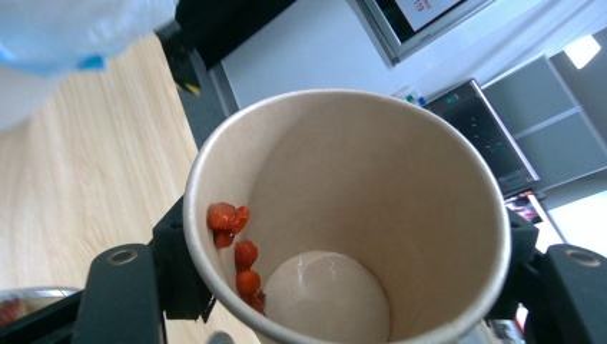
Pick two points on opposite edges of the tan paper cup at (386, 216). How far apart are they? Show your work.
Physical span ≈ 7.0 cm
Edge pixels: (185, 216), (506, 216)
Apparent span = 506 − 185 = 321 px
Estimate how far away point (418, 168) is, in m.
0.096
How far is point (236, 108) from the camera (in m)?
1.761
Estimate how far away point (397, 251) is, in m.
0.119
